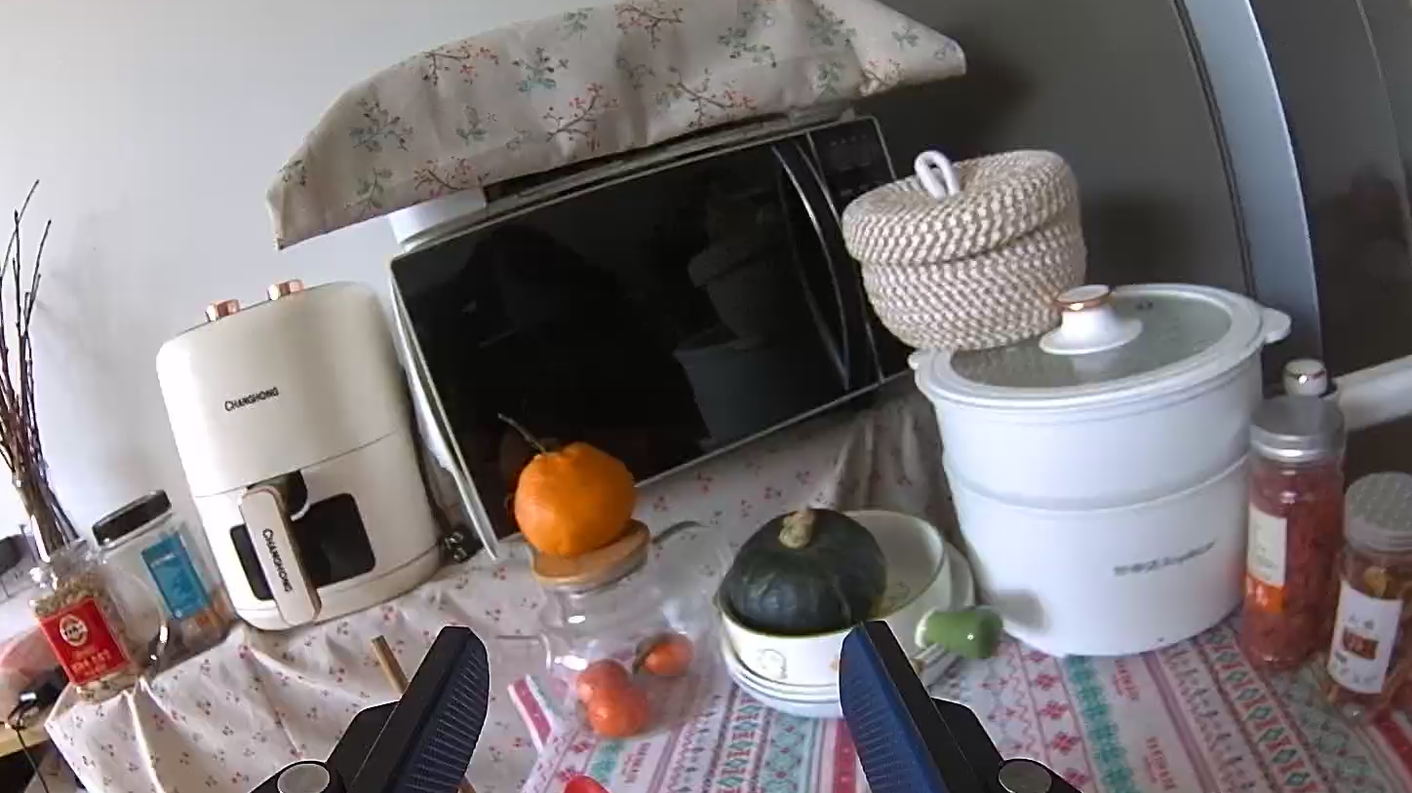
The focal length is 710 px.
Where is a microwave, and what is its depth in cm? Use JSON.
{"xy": [660, 306], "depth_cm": 59.3}
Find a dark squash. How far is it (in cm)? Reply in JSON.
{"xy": [811, 570], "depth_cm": 42.4}
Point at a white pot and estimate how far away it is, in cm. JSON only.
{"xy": [1142, 575], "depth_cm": 32.9}
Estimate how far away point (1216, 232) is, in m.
0.479
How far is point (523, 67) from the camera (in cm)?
50.3
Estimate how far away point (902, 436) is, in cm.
72.2
